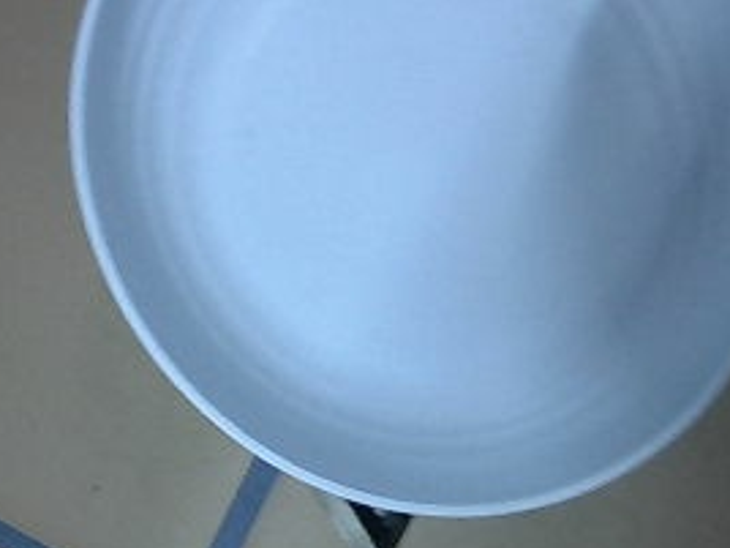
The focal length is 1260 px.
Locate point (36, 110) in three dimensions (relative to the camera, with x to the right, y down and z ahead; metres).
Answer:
(-0.109, -0.054, 0.425)

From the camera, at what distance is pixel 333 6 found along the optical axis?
0.376 m

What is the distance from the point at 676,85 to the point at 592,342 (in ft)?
0.255

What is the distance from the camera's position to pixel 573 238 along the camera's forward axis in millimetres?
380

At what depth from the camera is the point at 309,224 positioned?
0.384 meters

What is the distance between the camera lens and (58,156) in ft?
1.398

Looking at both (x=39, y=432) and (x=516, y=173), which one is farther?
(x=39, y=432)

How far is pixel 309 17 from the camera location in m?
0.375

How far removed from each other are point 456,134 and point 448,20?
0.033m

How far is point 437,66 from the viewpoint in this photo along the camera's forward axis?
37.9 centimetres

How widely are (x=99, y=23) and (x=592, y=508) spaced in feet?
0.726

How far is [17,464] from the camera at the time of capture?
1.448ft

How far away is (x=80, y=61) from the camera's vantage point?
32.8 centimetres

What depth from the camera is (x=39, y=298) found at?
43.3 cm

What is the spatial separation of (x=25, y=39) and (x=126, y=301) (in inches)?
5.05

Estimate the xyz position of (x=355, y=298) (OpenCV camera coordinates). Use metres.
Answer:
(-0.003, 0.008, 0.386)

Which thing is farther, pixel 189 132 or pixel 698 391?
pixel 189 132

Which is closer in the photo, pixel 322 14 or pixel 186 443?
pixel 322 14

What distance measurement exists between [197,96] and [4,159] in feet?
0.314

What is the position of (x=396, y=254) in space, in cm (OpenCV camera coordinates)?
(1.0, -0.6, 38.6)

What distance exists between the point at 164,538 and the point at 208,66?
0.169 metres

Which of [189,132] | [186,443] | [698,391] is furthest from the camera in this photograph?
[186,443]

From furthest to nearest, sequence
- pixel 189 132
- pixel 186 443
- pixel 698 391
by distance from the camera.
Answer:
pixel 186 443
pixel 189 132
pixel 698 391
